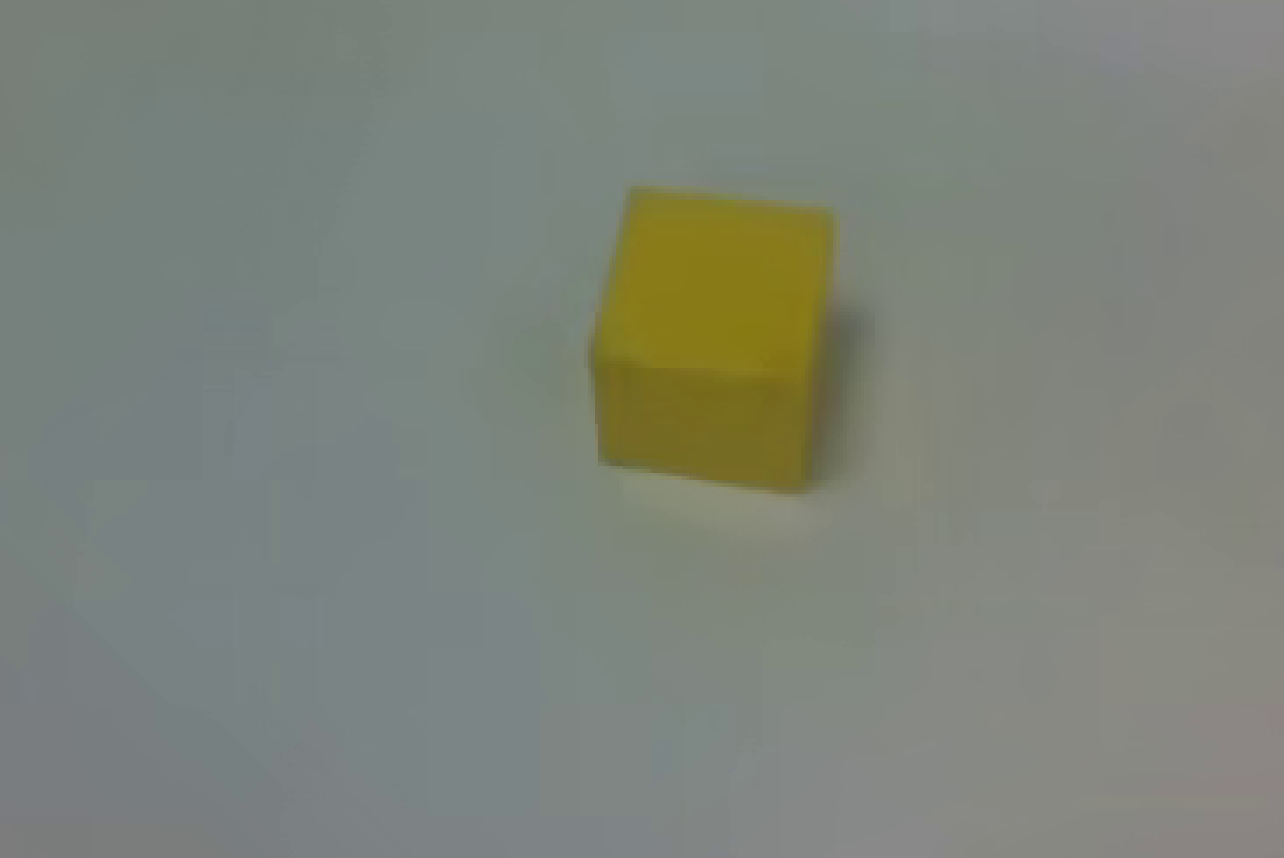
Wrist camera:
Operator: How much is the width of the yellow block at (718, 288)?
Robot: roughly 1.6in
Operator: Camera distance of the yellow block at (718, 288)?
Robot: roughly 15.4in
